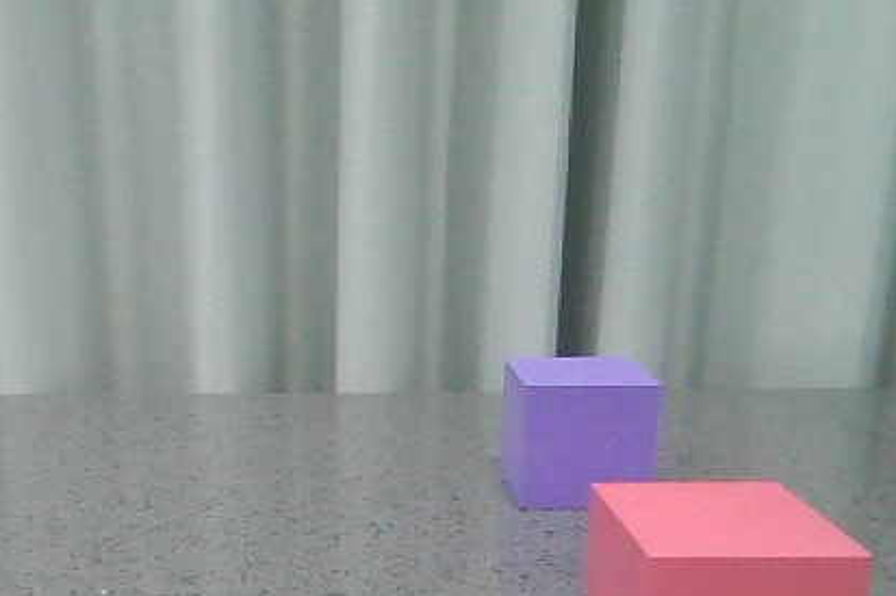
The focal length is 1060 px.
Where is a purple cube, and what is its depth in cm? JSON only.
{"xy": [582, 417], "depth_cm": 48.1}
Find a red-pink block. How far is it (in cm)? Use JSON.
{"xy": [727, 592], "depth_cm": 29.1}
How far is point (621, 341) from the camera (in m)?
0.715
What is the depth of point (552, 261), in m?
0.698
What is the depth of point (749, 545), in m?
0.295
